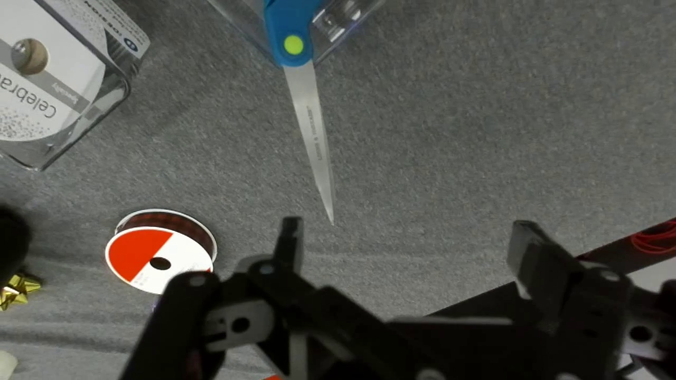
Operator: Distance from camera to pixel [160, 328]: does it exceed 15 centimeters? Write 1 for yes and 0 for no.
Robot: 0
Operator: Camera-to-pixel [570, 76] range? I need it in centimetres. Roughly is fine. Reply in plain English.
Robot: Pixel [570, 76] sits 30 centimeters from the camera.
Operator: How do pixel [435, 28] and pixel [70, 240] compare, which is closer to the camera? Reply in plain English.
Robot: Between pixel [435, 28] and pixel [70, 240], the one closer to the camera is pixel [435, 28].
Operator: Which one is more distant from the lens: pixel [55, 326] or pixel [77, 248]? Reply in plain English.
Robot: From the camera's viewpoint, the farther of pixel [55, 326] and pixel [77, 248] is pixel [55, 326].
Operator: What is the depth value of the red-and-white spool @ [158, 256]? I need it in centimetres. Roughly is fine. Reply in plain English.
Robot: The photo places the red-and-white spool @ [158, 256] at a depth of 37 centimeters.
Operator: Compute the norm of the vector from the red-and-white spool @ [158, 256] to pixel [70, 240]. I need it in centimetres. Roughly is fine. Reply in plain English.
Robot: The red-and-white spool @ [158, 256] and pixel [70, 240] are 10 centimeters apart.
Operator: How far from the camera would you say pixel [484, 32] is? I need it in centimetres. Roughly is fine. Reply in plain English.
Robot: Pixel [484, 32] sits 27 centimeters from the camera.
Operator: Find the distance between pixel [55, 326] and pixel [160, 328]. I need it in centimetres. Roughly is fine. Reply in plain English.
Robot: In the real scene, pixel [55, 326] and pixel [160, 328] are separated by 51 centimeters, point to point.
